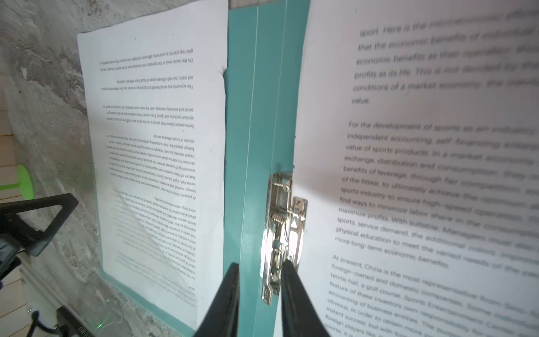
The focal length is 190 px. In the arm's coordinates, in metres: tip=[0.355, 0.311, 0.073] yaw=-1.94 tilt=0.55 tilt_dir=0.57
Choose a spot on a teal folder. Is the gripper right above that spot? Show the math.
Teal folder: at (266, 28)
Going straight down, the gripper lands at: (286, 225)
Error right in the picture ≈ -0.016 m
Error up in the picture ≈ 0.131 m
Picture right, in the arm's axes = (cos(yaw), sin(yaw)) = (cos(-1.94), sin(-1.94)) = (-0.361, -0.933)
Picture up, in the arm's axes = (-sin(yaw), cos(yaw)) = (0.933, -0.361)
Move = error right * picture right + error up * picture up = -0.016 * (-0.361, -0.933) + 0.131 * (0.933, -0.361) = (0.128, -0.032) m
Goal = tip + move = (0.355, 0.311) + (0.128, -0.032) = (0.483, 0.279) m
Length of the move = sqrt(0.128^2 + (-0.032)^2) = 0.132 m
Lined up (within 0.02 m)? 0.132 >= 0.02, so no
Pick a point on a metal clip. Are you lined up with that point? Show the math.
Metal clip: at (285, 209)
Going straight down, the gripper lands at: (286, 225)
Error right in the picture ≈ -0.001 m
Error up in the picture ≈ 0.011 m
Picture right, in the arm's axes = (cos(yaw), sin(yaw)) = (cos(-1.94), sin(-1.94)) = (-0.361, -0.933)
Picture up, in the arm's axes = (-sin(yaw), cos(yaw)) = (0.933, -0.361)
Move = error right * picture right + error up * picture up = -0.001 * (-0.361, -0.933) + 0.011 * (0.933, -0.361) = (0.011, -0.003) m
Goal = tip + move = (0.355, 0.311) + (0.011, -0.003) = (0.366, 0.308) m
Length of the move = sqrt(0.011^2 + (-0.003)^2) = 0.011 m
Lined up (within 0.02 m)? 0.011 < 0.02, so yes
